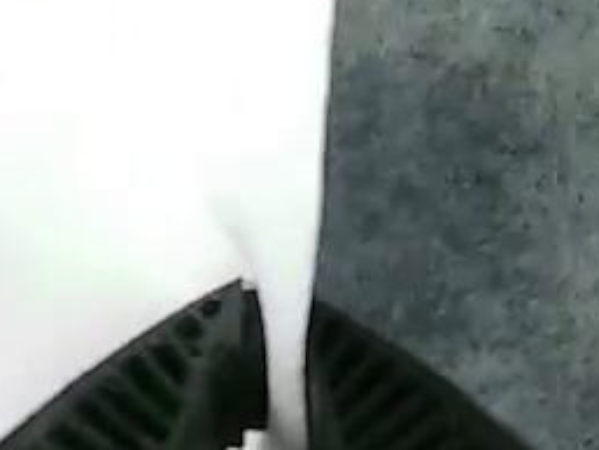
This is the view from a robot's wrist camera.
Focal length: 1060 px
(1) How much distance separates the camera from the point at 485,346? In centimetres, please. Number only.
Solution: 16.0
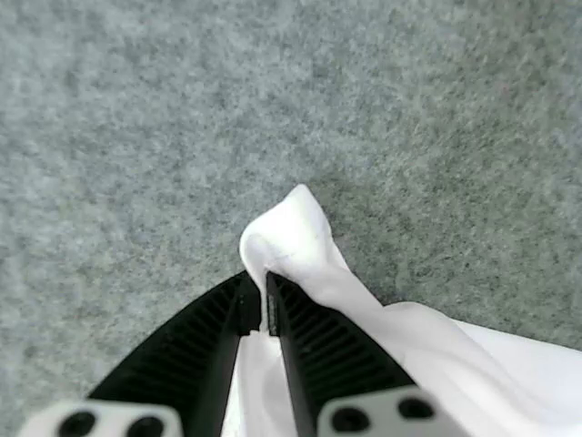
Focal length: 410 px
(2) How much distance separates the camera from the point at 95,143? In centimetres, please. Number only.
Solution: 11.3
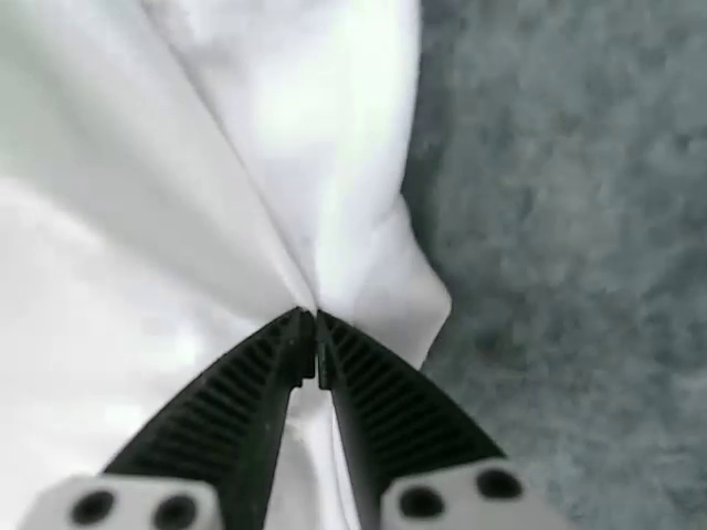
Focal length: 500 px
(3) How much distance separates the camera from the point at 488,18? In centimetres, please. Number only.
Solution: 8.1
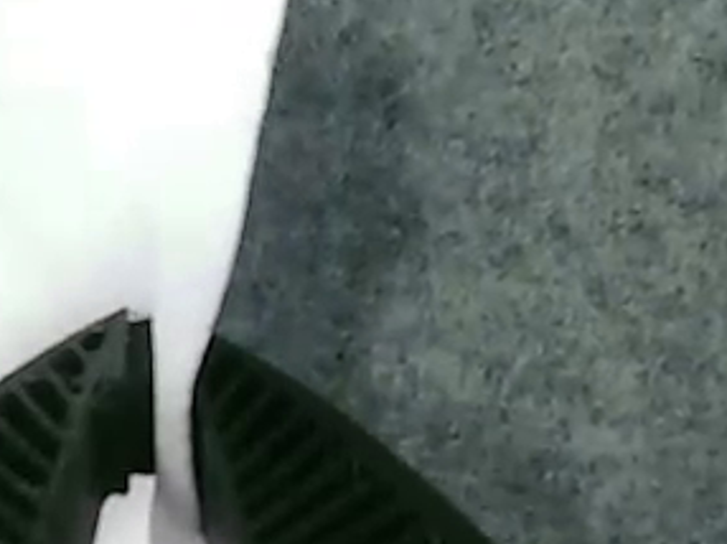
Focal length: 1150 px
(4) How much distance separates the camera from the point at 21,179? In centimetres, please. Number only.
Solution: 12.6
